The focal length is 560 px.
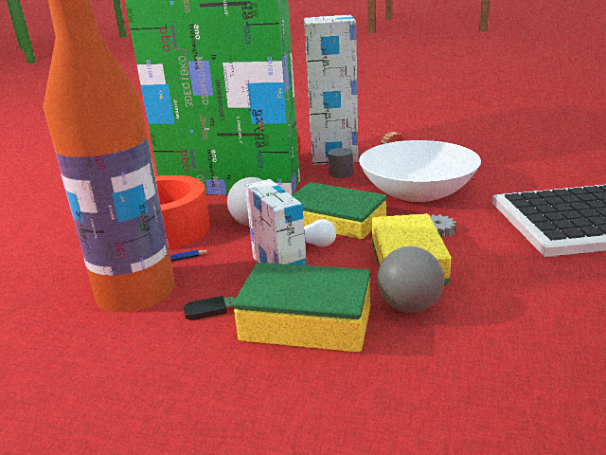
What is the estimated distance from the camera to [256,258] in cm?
57.8

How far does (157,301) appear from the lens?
0.520 m

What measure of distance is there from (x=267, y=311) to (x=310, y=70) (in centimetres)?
42.8

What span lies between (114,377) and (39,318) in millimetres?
127

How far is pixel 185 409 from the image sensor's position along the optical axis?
1.303 ft

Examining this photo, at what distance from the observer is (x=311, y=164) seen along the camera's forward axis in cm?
82.8

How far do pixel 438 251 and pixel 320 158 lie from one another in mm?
343

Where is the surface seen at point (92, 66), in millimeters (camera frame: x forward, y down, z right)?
(429, -123, -162)

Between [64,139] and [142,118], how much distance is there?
0.065 metres

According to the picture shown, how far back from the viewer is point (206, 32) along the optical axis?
0.649m

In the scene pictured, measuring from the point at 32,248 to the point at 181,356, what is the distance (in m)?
0.292

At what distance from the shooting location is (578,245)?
1.799 ft

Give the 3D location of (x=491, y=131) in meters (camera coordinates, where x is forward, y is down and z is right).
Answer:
(0.917, -0.158, 0.310)

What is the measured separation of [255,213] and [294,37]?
1604mm

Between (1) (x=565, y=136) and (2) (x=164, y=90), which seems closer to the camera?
(2) (x=164, y=90)

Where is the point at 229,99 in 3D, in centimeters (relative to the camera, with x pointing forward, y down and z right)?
(68.1, -15.6, -8.9)

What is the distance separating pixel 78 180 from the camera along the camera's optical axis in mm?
455

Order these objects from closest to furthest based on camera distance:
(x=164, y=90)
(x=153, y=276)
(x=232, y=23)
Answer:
1. (x=153, y=276)
2. (x=232, y=23)
3. (x=164, y=90)

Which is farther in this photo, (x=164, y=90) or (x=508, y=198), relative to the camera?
(x=164, y=90)

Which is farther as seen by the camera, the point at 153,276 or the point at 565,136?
the point at 565,136

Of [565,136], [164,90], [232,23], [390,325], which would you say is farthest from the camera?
[565,136]

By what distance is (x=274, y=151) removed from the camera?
700 mm

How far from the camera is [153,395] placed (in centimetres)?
41.2
